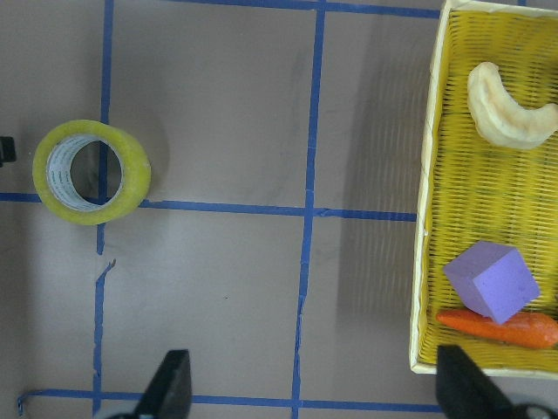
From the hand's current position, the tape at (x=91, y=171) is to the left.
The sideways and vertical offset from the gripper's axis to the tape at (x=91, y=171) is 23.6 centimeters to the left and 7.1 centimeters up.
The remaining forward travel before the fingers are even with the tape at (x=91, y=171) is 31.7 centimeters.
